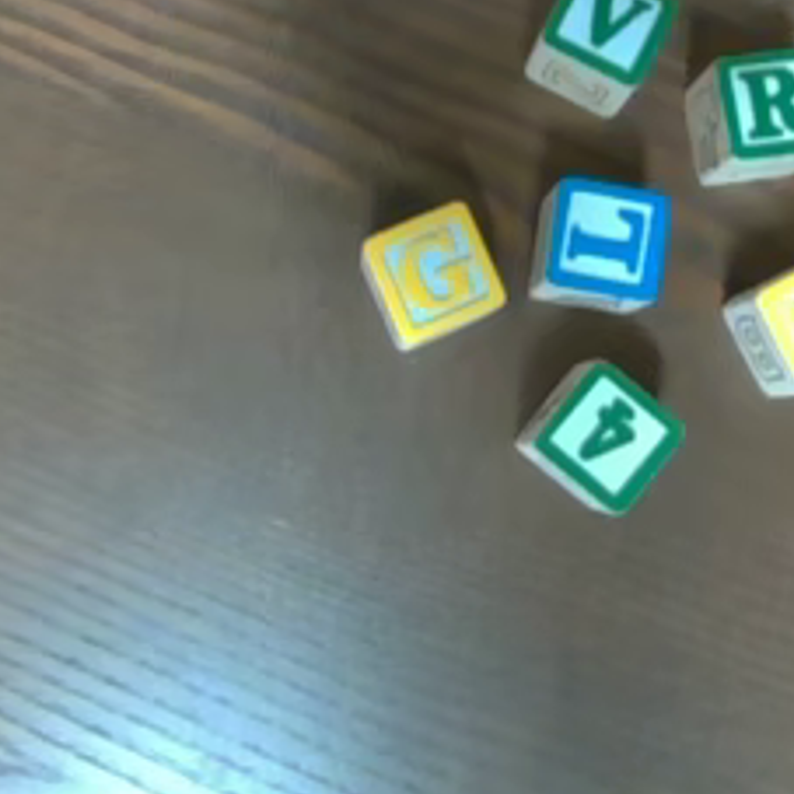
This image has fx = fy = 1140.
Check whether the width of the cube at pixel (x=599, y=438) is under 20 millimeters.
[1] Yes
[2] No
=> [2] No
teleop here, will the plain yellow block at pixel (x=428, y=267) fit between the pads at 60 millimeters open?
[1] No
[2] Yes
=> [2] Yes
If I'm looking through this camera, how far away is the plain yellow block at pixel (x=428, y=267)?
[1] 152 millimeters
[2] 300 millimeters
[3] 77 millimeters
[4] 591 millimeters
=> [2] 300 millimeters
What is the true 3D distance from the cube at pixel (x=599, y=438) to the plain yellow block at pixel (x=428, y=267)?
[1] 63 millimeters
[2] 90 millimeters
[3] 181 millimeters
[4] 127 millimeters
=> [1] 63 millimeters
